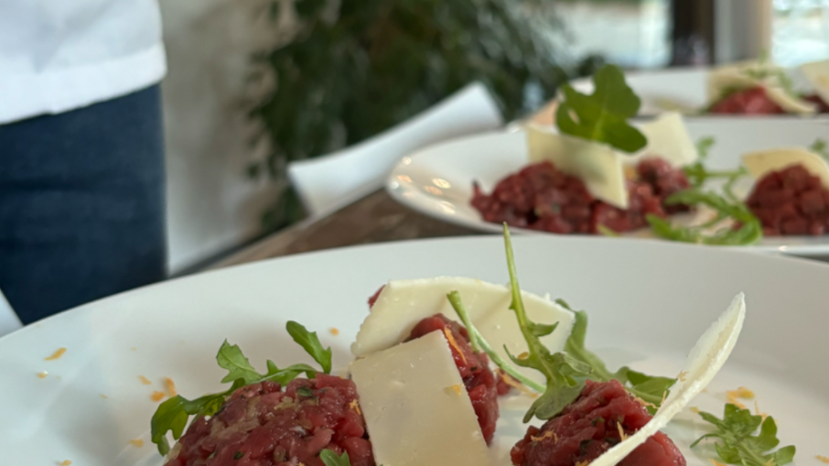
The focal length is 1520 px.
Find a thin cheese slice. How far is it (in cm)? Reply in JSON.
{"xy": [666, 411], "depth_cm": 37.2}
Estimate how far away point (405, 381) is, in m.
0.41
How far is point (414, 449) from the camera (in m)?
0.40
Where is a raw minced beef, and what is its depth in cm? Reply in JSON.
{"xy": [573, 199], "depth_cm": 59.8}
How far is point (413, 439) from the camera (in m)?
0.40
